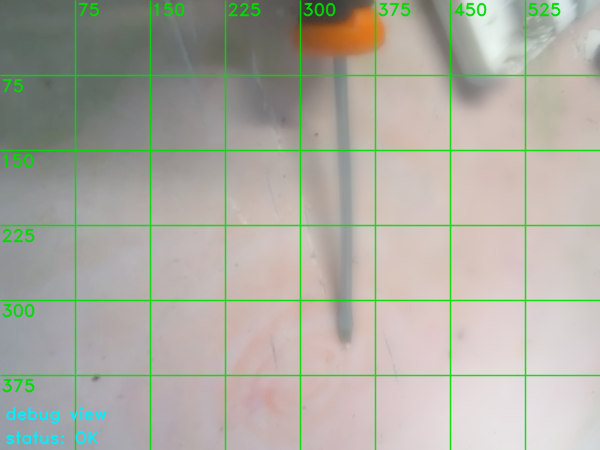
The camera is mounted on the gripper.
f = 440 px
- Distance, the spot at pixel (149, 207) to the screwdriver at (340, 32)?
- roughly 5.4 cm
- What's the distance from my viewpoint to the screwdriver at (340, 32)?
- roughly 8.7 cm
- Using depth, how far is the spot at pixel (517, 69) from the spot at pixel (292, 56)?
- roughly 6.4 cm
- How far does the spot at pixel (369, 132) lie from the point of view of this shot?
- roughly 11.6 cm
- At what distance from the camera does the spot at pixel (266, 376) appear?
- roughly 12.1 cm
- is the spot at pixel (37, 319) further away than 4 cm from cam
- yes
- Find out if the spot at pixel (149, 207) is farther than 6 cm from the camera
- yes
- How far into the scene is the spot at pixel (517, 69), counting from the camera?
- roughly 11.5 cm
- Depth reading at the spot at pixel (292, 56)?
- roughly 10.3 cm
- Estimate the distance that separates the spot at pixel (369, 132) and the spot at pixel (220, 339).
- roughly 6.2 cm
